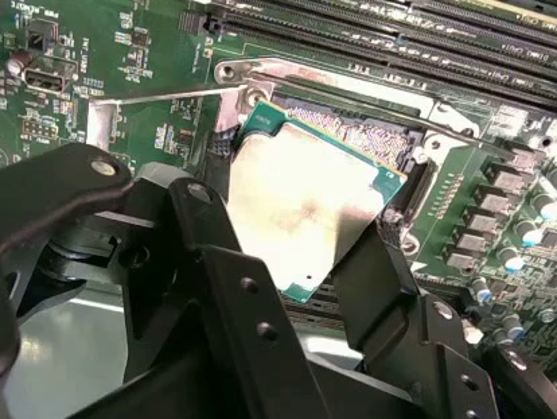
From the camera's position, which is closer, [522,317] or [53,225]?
[53,225]

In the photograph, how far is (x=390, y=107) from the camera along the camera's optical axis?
0.200 meters

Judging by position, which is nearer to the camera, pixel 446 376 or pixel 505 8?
pixel 446 376

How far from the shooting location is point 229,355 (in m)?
0.075

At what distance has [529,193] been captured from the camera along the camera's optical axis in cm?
22.4

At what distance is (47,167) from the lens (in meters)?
0.099

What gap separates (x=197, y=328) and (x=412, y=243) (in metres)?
0.164

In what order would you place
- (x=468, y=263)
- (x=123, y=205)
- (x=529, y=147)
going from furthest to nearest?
(x=468, y=263)
(x=529, y=147)
(x=123, y=205)

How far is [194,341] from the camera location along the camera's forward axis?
0.287ft

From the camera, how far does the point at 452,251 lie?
23.4 cm

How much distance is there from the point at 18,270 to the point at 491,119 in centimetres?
17.7

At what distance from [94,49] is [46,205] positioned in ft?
0.379

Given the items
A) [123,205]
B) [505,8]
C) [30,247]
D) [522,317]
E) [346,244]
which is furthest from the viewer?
[522,317]

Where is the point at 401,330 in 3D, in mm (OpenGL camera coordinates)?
(28, -28, -123)

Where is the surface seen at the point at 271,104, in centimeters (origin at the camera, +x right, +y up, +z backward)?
(-0.2, 2.8, -14.6)

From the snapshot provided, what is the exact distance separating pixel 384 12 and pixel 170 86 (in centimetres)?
7.9

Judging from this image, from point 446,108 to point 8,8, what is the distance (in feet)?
0.521

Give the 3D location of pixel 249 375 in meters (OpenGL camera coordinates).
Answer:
(-0.004, -0.022, -0.071)

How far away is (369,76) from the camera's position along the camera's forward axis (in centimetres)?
19.3

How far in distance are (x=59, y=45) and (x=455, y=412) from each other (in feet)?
0.564

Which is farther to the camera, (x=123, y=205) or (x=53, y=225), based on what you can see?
(x=123, y=205)

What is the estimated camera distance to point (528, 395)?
0.107m

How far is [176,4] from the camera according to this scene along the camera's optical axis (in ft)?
0.590
